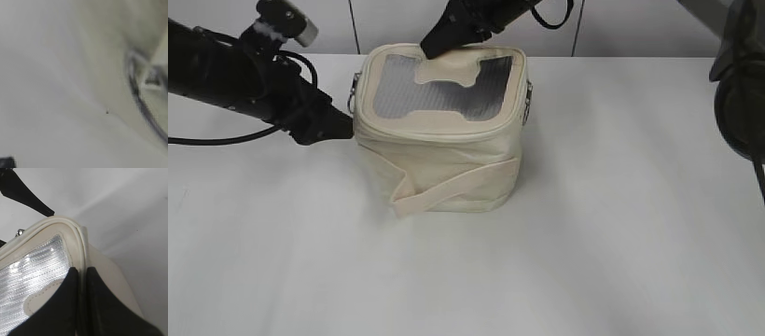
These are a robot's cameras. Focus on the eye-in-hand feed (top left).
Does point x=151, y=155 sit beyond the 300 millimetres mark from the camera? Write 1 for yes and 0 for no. 0
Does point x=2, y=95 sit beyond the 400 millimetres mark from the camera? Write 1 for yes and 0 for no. 0
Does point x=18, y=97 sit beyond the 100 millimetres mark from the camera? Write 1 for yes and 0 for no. 1
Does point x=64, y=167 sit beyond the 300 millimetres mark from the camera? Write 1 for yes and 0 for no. 0
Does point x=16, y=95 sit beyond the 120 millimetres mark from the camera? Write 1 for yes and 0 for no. 1
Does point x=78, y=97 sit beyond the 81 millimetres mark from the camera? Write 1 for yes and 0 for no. 1
